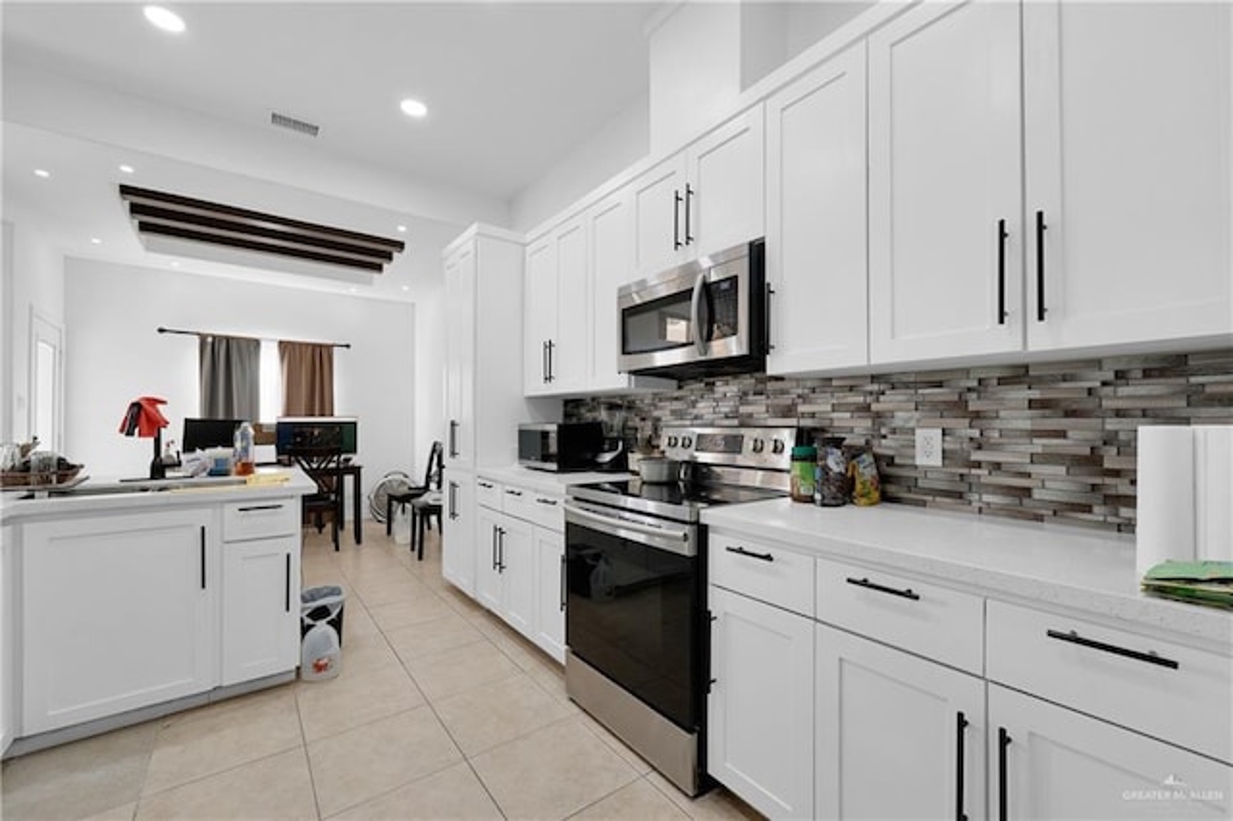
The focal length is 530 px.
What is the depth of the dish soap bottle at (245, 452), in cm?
280.1
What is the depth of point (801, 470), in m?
1.883
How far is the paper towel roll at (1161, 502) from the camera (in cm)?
96.6
